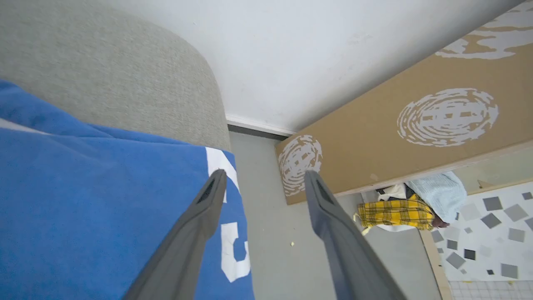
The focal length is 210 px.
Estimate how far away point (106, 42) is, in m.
0.21
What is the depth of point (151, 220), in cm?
16.7
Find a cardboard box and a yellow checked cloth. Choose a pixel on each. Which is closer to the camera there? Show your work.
Cardboard box: pixel (444, 117), depth: about 37.8 cm
Yellow checked cloth: pixel (380, 208), depth: about 87.3 cm
Compare the depths: 37.8 < 87.3
Closer to the camera: cardboard box
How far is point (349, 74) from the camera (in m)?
0.53
